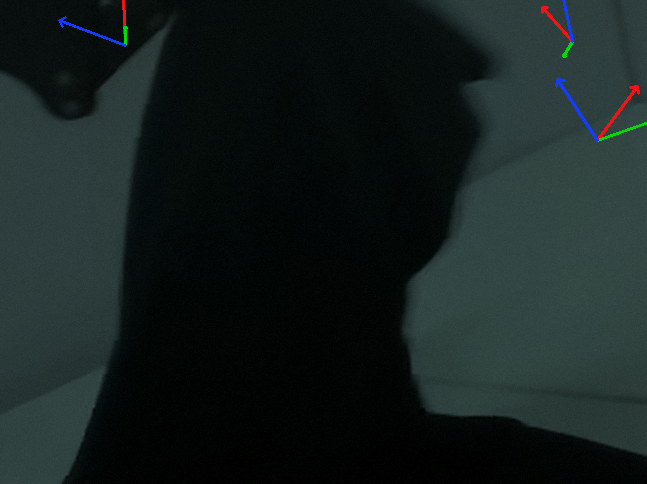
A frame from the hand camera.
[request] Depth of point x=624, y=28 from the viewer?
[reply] Depth: 48.2 in.
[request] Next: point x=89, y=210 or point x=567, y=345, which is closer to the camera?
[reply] Point x=567, y=345 is nearer.
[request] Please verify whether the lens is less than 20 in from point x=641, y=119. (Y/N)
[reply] N
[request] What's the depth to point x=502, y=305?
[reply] The camera is 30.0 in from point x=502, y=305.
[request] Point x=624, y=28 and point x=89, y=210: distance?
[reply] Roughly 22.1 in in a straight line.
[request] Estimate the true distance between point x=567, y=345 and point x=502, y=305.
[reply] Approximately 4.0 in.
